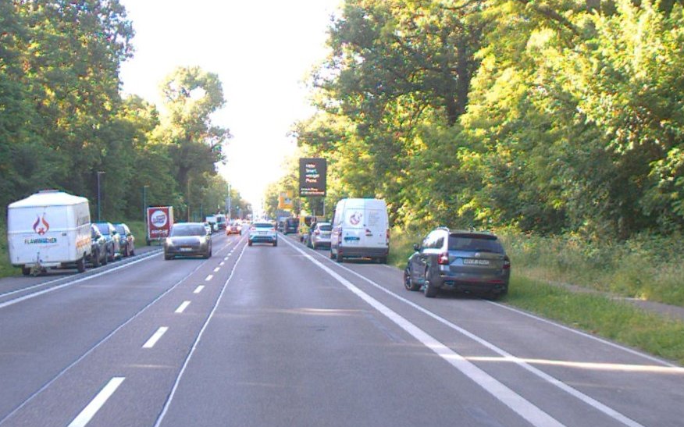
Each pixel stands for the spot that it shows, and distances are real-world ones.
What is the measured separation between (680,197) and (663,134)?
1631 millimetres

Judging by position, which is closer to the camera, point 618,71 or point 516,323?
point 516,323

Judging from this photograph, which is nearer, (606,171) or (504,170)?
(606,171)

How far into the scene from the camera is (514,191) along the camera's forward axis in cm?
4979

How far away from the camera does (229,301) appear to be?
78.1 ft

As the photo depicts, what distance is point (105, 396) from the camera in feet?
35.5

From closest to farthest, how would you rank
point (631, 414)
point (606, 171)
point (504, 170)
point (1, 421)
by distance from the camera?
1. point (1, 421)
2. point (631, 414)
3. point (606, 171)
4. point (504, 170)

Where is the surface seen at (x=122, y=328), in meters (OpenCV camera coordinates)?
(-3.15, 1.56, 17.95)

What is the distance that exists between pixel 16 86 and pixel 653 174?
4702cm

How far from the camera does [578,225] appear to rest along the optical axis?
42.5 meters

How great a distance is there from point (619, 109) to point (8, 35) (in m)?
49.9

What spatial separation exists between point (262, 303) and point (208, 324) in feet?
15.2

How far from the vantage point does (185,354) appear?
14.4 meters

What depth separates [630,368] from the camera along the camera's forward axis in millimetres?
13822

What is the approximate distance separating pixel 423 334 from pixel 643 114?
1774 cm

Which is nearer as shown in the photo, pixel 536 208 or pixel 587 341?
pixel 587 341

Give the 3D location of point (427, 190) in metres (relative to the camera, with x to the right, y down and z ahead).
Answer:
(4.74, -1.25, 70.44)

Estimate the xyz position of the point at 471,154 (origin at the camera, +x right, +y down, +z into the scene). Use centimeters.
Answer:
(599, -259, 5866)

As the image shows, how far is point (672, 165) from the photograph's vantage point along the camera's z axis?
106 ft

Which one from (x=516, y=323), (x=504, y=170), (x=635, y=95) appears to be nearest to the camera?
(x=516, y=323)

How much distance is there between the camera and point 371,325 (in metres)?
18.6

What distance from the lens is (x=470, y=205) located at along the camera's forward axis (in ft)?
196

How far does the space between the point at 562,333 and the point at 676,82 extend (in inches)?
663
